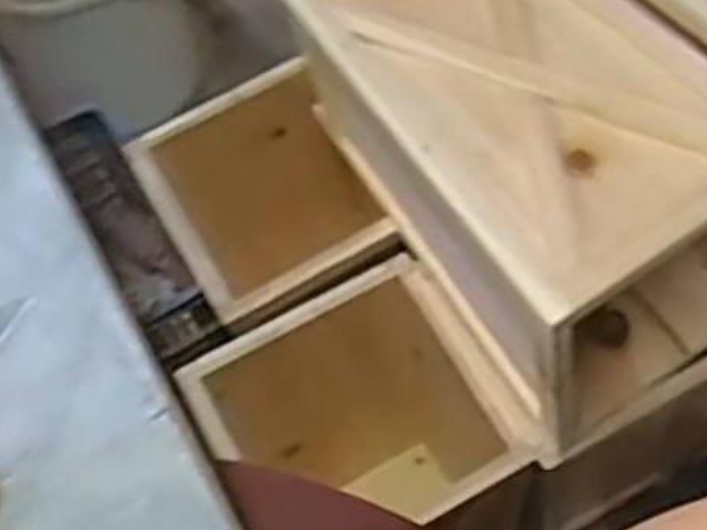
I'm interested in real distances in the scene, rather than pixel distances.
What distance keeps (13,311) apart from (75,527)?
0.168 metres

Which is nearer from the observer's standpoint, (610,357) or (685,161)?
(685,161)

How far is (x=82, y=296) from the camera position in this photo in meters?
0.789

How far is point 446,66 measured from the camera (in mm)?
867

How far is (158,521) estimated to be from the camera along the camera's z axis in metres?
0.709

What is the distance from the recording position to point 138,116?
1.611 m

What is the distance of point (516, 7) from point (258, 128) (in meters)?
0.406

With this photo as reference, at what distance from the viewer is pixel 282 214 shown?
129.5 centimetres

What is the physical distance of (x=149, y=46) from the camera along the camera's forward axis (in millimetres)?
1533

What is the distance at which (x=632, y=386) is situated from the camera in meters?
0.946

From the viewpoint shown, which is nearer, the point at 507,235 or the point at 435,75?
the point at 507,235

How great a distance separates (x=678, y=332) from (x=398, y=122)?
1.147 ft

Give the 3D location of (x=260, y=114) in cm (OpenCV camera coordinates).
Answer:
(-10.0, -16.6, 120.7)

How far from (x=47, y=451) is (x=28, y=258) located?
0.158 meters

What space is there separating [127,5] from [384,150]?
2.159ft

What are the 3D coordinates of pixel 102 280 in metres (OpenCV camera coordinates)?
(-0.181, 0.013, 0.801)

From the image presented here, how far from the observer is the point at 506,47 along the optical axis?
0.873m

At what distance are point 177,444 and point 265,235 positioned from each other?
603 mm

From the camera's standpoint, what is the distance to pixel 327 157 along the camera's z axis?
4.094ft

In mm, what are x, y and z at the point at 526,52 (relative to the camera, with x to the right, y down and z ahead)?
(144, -175, 868)
